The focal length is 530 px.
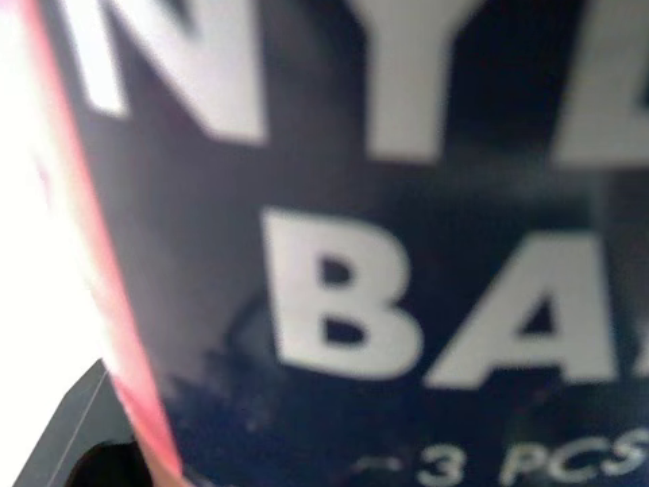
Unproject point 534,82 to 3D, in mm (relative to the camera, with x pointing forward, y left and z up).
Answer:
(33, -14, 10)

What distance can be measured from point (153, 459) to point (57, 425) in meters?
0.012

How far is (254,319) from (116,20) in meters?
0.026

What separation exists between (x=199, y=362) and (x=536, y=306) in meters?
0.031

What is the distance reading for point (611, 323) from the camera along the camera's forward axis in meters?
0.042

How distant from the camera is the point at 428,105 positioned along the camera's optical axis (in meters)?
0.035

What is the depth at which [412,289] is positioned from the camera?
42mm

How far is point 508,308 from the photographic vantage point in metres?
0.042

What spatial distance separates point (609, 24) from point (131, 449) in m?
0.066

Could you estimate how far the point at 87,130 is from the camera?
0.140 ft

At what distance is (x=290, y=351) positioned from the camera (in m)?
0.048

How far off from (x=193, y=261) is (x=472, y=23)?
1.12 inches

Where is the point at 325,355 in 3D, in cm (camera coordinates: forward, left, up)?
(4.7, 0.0, -1.0)

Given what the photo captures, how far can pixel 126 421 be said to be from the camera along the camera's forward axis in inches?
2.60

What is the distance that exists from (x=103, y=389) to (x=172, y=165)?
0.129ft

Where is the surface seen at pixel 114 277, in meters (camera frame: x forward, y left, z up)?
(0.050, 0.020, -0.003)

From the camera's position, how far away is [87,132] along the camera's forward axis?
0.141 ft

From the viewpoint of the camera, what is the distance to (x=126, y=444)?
64 mm
